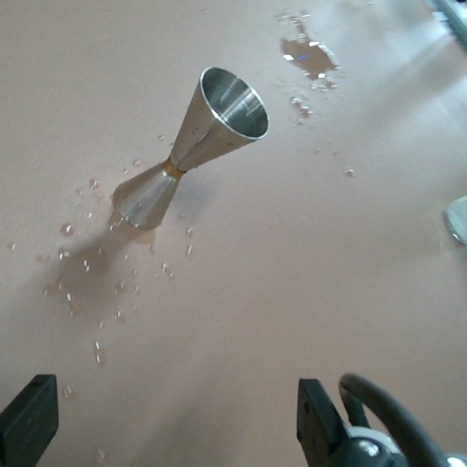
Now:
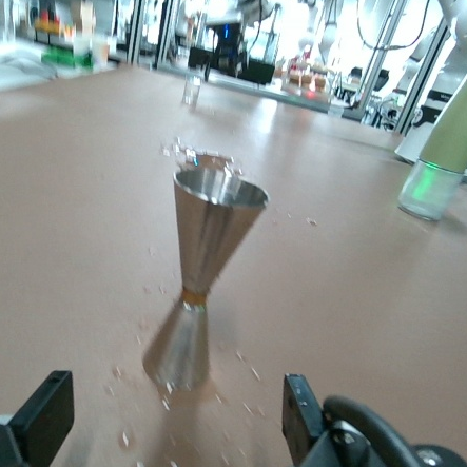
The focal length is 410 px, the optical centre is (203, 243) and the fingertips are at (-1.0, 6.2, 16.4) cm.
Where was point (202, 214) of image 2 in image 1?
[203, 117]
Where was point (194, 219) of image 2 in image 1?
[196, 116]
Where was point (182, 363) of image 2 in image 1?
[139, 208]
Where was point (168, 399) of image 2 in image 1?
[116, 223]
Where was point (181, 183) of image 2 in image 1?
[202, 84]
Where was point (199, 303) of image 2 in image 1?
[174, 176]
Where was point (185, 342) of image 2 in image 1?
[149, 195]
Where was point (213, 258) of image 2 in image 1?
[197, 153]
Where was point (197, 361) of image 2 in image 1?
[150, 213]
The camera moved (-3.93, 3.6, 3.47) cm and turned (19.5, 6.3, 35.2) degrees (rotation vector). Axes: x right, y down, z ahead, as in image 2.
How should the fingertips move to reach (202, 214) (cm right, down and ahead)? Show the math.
In image 1: (203, 117)
Lens distortion: small
With the camera's turn undone = (203, 117) rotated by (-19.5, -6.3, -35.2) degrees = (131, 287)
Shift in y = 287 - 214 = 73 px
Pixels from centre = 287 - 243 = 44 px
Depth = (focal length * move down - pixels from centre * move ahead) / shift = (410 * 3.6 - 44 * 3.47) / 73 = (1476 - 152.68) / 73 = 1323.32 / 73 = 18.1 cm
Right of the camera = (x - centre x) * depth / focal length = (202 - 203) * 18.1 / 410 = 0.0 cm
Down from the camera = (y - centre y) * depth / focal length = (214 - 243) * 18.1 / 410 = -1.3 cm
Offset = (right, down, depth) - fingertips = (0.0, -1.3, 18.1) - (-1.0, 6.2, 16.4) = (1.0, -7.5, 1.7) cm
If I closed now, would that point be between the fingertips? no
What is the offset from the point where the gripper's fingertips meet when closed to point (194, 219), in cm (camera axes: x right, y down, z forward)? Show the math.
In image 1: (196, 116)
Lens distortion: small
With the camera's turn undone = (196, 116) rotated by (-19.5, -6.3, -35.2) degrees = (125, 290)
Shift in y = 290 - 219 = 71 px
Pixels from centre = 290 - 243 = 47 px
Depth = (focal length * move down - pixels from centre * move ahead) / shift = (410 * 3.6 - 47 * 3.47) / 71 = (1476 - 163.09) / 71 = 1312.91 / 71 = 18.5 cm
Right of the camera = (x - centre x) * depth / focal length = (194 - 203) * 18.5 / 410 = -0.4 cm
Down from the camera = (y - centre y) * depth / focal length = (219 - 243) * 18.5 / 410 = -1.1 cm
Offset = (right, down, depth) - fingertips = (-0.4, -1.1, 18.5) - (-1.0, 6.2, 16.4) = (0.6, -7.3, 2.1) cm
If I closed now, would that point be between the fingertips? no
